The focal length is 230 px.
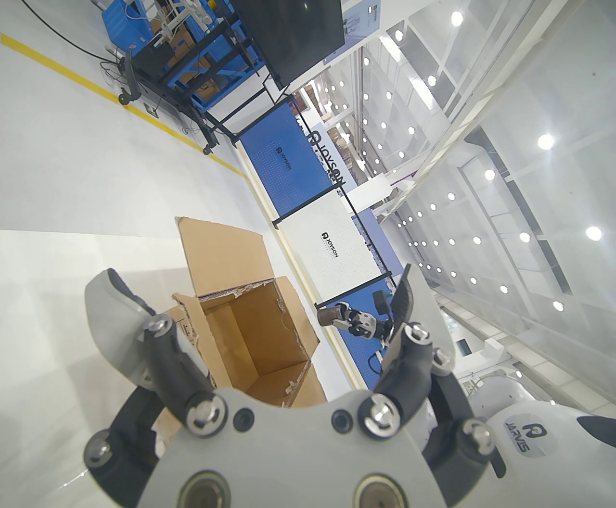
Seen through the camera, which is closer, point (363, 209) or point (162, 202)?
point (162, 202)

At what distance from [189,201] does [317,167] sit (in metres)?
1.998

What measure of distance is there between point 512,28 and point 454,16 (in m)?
0.955

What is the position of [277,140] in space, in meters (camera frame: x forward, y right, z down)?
(3.347, -0.251, -1.721)

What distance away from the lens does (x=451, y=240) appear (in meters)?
6.842

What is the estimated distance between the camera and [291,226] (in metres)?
3.446

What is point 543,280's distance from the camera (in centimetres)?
464.7

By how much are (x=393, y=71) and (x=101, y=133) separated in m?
5.645

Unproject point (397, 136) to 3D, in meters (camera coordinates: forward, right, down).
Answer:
(6.162, 2.816, -3.323)

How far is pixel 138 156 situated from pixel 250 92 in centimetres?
206.5

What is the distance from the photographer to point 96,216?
41.06 inches

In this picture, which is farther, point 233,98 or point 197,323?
point 233,98

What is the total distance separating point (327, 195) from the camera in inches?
126.86

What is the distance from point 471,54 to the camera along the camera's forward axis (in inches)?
131.41

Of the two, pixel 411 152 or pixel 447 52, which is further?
pixel 411 152

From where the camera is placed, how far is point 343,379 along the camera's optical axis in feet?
10.392

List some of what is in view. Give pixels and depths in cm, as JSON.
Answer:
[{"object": "cylinder", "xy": [327, 316], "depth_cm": 66.3}, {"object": "box", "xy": [251, 331], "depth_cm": 62.7}]

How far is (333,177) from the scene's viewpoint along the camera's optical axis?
330.6 cm
